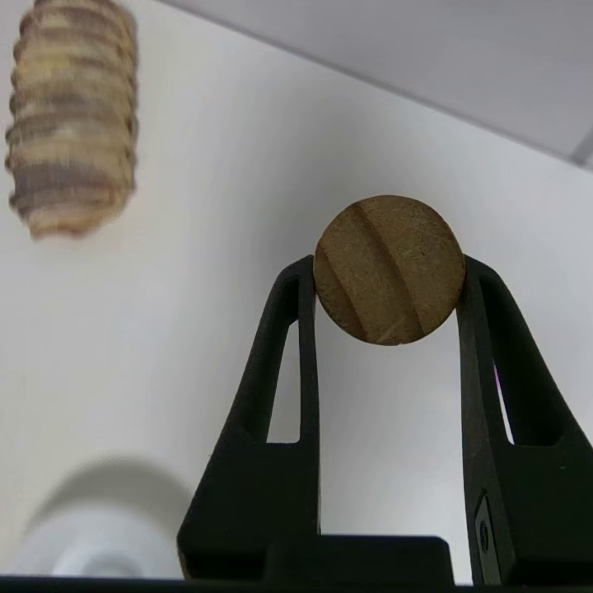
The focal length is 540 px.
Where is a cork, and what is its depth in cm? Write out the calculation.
Position in the image: (389, 269)
Opposite edges: (327, 311), (450, 229)
Span in pixels = √((450 − 327)² + (311 − 229)²) = 148 px
Physical span ≈ 3.2 cm
Distance from the camera = focal length × physical span / span in pixels = 540 × 3.2 / 148 = 11.7 cm
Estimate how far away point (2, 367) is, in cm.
31.5
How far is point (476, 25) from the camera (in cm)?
25.2
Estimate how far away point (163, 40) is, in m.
0.35
